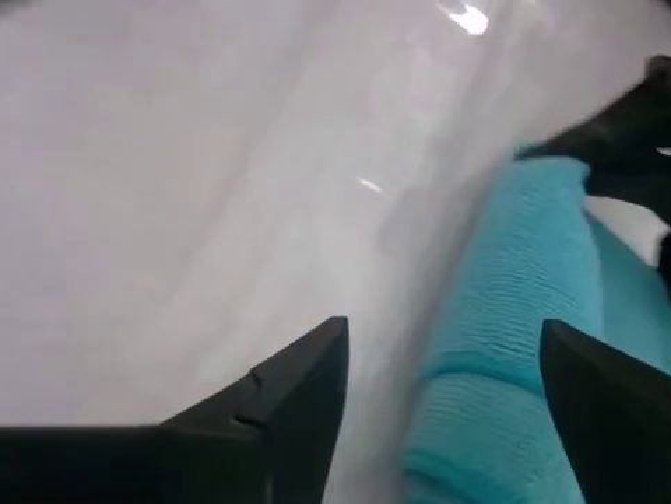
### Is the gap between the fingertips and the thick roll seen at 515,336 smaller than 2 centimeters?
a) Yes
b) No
b

